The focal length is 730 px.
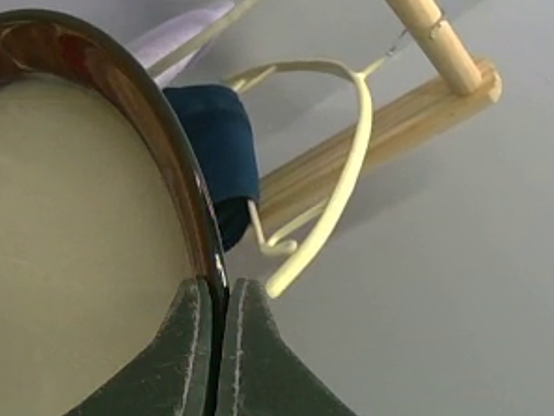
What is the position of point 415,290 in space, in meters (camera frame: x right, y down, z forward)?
(0.133, 0.079, 0.713)

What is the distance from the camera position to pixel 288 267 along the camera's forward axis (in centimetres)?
41.2

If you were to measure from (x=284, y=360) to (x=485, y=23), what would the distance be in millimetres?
720

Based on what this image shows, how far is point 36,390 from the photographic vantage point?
19.3 cm

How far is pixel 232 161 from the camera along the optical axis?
0.568 m

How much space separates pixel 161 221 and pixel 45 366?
5.5 cm

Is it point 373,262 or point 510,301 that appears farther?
point 373,262

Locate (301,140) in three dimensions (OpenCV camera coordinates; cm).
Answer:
(2.6, -7.4, 80.9)

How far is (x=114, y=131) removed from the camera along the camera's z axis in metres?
0.187

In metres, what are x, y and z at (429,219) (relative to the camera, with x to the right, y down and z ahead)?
(0.150, 0.011, 0.725)

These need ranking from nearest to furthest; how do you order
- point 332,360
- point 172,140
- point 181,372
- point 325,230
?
1. point 181,372
2. point 172,140
3. point 325,230
4. point 332,360

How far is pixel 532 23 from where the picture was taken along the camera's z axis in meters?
0.726

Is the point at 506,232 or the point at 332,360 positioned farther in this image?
the point at 332,360

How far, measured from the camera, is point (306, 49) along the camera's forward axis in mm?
746

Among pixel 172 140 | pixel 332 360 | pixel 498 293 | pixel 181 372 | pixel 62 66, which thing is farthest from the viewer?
pixel 332 360

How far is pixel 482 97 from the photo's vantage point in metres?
0.613

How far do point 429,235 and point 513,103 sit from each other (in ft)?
0.497

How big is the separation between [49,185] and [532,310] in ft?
1.778

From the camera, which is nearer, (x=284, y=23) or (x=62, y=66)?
(x=62, y=66)

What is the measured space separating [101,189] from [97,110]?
0.021 m

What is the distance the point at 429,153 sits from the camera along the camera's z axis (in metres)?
0.745

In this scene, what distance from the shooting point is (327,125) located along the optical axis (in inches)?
31.49

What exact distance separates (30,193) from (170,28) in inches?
13.14
